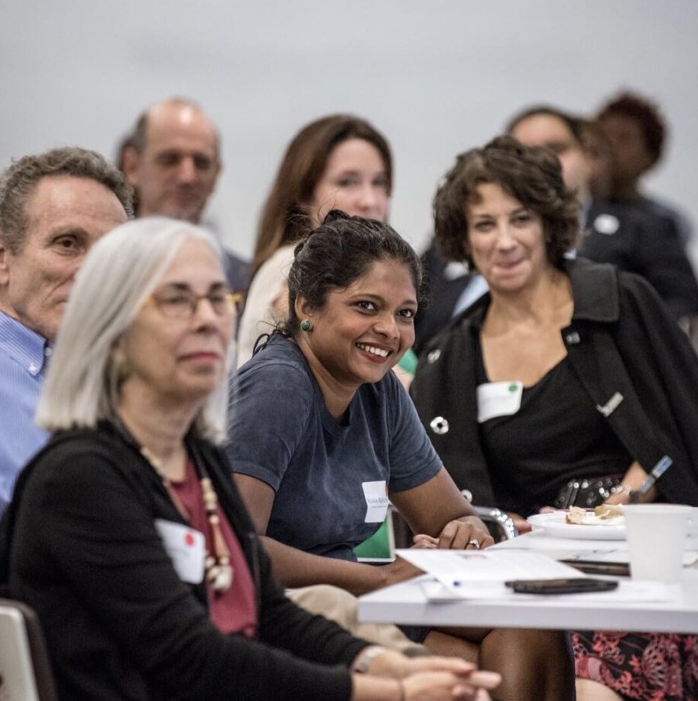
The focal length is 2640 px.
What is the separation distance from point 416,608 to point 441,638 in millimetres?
1938

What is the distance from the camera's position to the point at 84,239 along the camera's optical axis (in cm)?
550

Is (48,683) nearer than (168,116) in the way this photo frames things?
Yes

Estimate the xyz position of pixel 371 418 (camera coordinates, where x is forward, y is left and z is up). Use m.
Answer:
(5.63, -0.05, -0.14)

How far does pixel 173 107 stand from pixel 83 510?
7912mm

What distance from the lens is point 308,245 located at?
5.51 m

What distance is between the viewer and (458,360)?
7699 millimetres

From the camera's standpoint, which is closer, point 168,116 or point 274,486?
point 274,486

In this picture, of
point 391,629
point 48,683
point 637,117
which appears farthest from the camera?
point 637,117

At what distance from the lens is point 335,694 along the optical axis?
3.47 metres

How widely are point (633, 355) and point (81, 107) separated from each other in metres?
6.48

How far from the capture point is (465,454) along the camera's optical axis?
736 centimetres

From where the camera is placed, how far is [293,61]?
13404 mm

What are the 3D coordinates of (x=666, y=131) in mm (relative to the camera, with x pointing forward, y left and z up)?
(13599, -1634, 1128)

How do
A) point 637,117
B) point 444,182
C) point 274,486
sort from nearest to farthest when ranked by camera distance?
point 274,486
point 444,182
point 637,117

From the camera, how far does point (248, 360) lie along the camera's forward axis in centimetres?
545

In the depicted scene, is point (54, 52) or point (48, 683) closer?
point (48, 683)

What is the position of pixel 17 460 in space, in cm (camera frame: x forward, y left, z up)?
(484, 61, -20)

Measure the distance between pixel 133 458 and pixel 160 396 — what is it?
0.46 feet

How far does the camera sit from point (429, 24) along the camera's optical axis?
13385 mm

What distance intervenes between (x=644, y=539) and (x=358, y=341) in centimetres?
133

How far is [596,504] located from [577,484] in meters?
0.17

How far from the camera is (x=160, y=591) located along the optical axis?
334 cm
